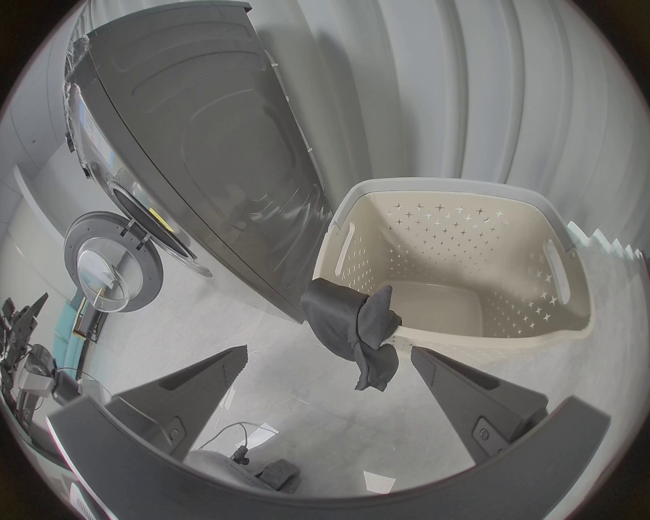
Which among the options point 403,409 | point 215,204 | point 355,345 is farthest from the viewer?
point 403,409

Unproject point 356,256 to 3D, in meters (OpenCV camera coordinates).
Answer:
(0.061, -0.006, 0.355)

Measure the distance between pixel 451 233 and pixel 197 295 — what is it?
114.6 cm

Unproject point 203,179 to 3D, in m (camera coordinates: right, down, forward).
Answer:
(-0.192, -0.125, 0.226)

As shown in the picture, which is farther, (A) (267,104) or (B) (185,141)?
(A) (267,104)

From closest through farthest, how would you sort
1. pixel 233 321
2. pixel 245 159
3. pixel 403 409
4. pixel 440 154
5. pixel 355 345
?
pixel 355 345 → pixel 245 159 → pixel 403 409 → pixel 440 154 → pixel 233 321

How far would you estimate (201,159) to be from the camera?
0.21 metres

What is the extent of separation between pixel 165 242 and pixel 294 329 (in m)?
0.55

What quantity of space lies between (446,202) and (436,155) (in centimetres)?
32.6

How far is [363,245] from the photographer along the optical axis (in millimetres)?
382

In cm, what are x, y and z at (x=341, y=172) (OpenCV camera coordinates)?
(5.8, -34.1, 64.1)

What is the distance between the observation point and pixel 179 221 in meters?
0.21

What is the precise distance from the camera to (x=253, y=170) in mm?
309

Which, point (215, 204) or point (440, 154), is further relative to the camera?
point (440, 154)

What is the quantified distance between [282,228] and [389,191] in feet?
0.83

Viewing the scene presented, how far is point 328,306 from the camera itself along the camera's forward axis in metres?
0.19

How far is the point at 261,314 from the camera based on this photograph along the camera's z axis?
0.65 metres

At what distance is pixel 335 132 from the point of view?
20.84 inches

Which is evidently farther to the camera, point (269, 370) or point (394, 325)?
point (269, 370)

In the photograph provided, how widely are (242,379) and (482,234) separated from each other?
2.640 feet

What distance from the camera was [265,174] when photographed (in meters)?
0.34

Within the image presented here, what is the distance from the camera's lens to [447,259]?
386 millimetres

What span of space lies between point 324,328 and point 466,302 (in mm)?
470
